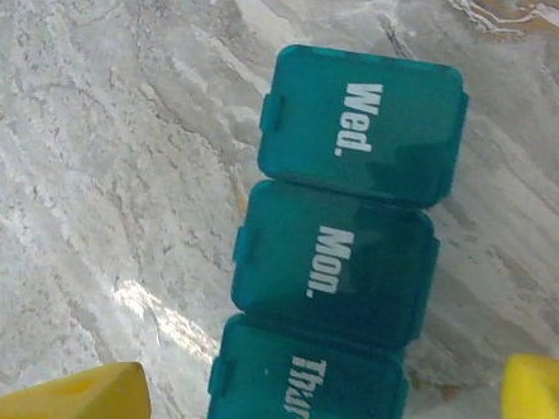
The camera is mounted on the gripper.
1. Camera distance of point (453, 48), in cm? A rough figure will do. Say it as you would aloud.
Eleven centimetres
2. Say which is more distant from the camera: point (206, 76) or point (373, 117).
Point (206, 76)
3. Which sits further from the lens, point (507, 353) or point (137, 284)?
Point (137, 284)
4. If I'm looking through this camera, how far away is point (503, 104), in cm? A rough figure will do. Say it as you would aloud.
Eleven centimetres
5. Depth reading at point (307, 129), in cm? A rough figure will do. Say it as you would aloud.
Ten centimetres
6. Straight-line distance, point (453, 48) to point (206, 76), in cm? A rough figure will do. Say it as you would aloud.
Six centimetres
